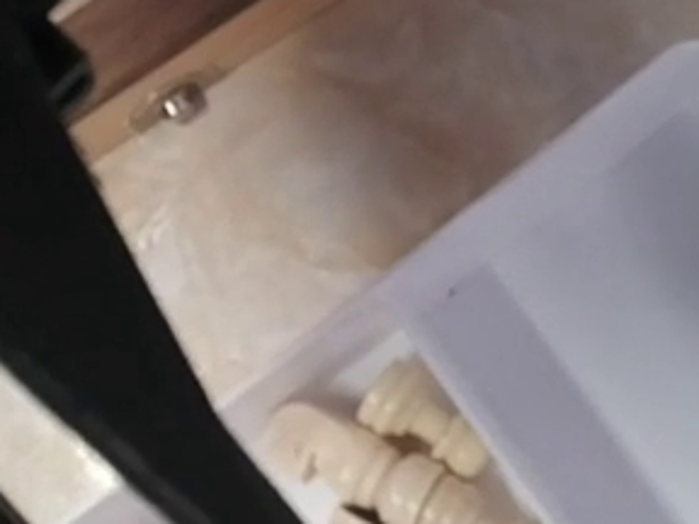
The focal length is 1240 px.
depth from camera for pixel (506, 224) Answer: 25.5 cm.
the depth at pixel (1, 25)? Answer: 10.5 cm.
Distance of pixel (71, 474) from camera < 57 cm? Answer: Yes.
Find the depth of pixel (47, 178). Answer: 10.8 cm.
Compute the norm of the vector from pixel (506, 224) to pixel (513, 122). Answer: 3.0 cm.
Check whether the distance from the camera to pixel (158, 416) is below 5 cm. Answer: No.
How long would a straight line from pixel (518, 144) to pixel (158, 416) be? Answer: 17.2 cm.
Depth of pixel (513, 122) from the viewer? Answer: 27.3 cm.
